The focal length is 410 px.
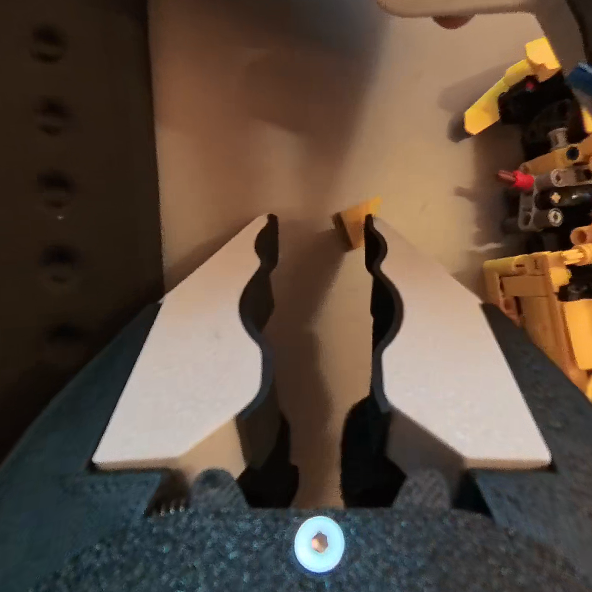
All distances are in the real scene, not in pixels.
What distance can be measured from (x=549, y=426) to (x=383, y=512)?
1.31 inches

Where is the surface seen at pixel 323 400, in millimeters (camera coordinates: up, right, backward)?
(-39, 12, -158)

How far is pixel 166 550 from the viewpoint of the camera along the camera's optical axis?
0.175ft

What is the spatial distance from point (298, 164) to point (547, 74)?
0.104 m

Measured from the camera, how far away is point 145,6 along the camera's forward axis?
0.139 m

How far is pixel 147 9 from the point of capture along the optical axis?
14.2cm

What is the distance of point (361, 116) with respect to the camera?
0.161 meters

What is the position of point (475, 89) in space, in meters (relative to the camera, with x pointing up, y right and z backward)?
(0.095, 0.083, -0.173)

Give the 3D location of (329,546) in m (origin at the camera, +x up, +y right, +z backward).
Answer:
(-0.031, 0.005, -0.054)

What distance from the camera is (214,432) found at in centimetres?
7.0

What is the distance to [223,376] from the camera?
7.9 centimetres

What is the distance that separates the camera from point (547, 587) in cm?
4.7

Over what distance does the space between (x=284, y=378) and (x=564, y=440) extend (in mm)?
102

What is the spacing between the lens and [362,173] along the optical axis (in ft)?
0.530

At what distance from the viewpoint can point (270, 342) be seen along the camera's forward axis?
153 mm
